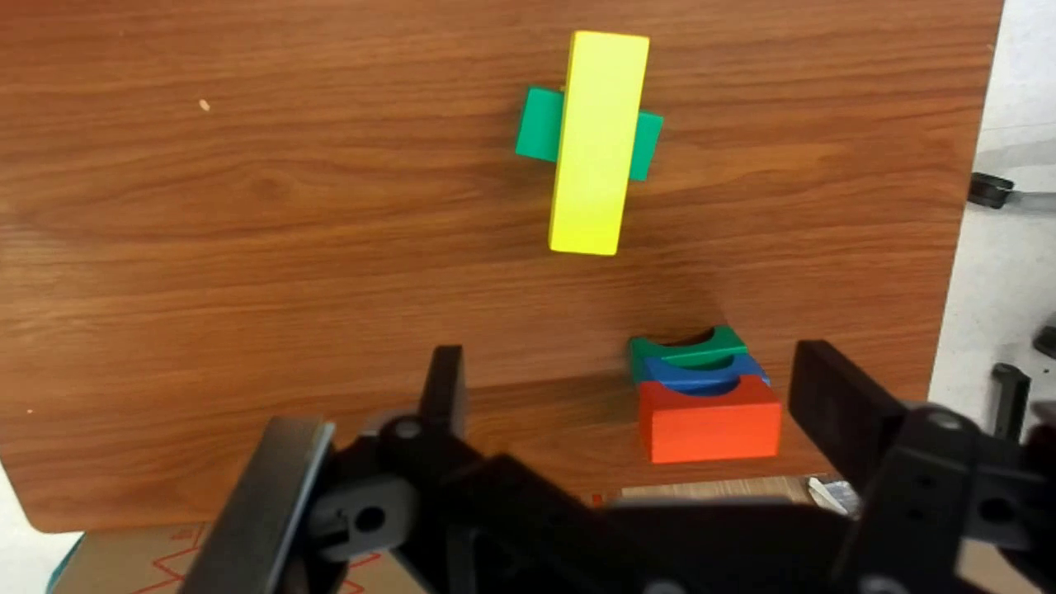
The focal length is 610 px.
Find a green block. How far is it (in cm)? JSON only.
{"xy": [698, 355], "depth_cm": 34.7}
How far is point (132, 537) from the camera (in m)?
0.421
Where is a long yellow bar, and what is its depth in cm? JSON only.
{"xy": [606, 56], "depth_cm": 24.4}
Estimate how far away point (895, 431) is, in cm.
12.3
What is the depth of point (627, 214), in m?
0.344
